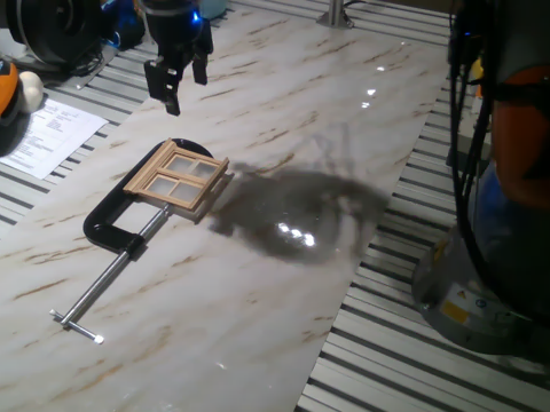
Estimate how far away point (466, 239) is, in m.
0.698
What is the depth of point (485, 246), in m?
0.678
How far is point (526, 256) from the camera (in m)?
0.657
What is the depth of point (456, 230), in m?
0.716
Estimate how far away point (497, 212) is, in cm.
67.6
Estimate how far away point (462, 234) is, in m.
0.705
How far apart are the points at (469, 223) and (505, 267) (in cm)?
7.1
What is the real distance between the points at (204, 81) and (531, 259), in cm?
54.1
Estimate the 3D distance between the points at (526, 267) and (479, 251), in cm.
5.7
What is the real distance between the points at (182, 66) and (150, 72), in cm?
5.3
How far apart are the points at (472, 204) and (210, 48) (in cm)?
45.1
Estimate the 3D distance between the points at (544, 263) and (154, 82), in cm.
56.7
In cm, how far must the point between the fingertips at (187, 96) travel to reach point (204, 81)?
4.0
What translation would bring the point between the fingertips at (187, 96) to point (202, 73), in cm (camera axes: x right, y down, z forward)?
2.4, -3.7, 0.2
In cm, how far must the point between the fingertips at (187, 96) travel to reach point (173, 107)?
5.0
